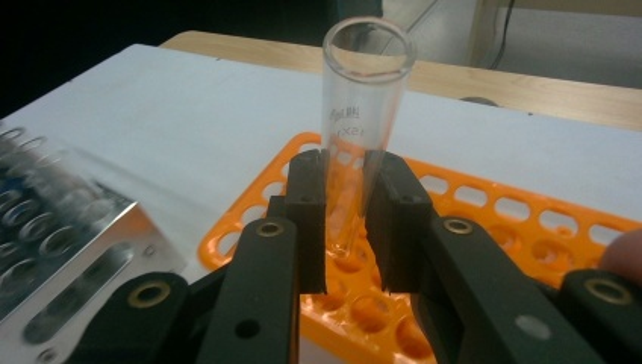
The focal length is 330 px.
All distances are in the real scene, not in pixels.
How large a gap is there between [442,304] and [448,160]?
0.23m

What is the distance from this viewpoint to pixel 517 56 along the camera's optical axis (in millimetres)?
1528

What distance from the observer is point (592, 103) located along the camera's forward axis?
1.082 feet

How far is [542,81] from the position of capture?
36.7 centimetres

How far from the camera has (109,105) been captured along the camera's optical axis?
42.5 cm

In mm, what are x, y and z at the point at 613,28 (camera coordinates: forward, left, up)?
(1576, -1410, 738)

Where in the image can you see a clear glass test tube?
(362, 114)

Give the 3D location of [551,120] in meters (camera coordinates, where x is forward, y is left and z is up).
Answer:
(0.294, -0.208, 0.055)

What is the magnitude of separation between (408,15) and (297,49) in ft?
6.03

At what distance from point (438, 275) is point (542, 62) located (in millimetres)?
1793

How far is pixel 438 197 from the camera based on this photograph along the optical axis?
0.20m

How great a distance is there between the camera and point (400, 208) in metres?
0.07

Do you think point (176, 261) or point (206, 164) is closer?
point (176, 261)

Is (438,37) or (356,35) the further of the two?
(438,37)

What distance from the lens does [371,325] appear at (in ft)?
0.50

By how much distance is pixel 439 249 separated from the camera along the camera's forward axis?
69 millimetres

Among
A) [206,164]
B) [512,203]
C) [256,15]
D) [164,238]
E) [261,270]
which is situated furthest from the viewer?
[256,15]

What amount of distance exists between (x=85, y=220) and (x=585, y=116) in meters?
0.42
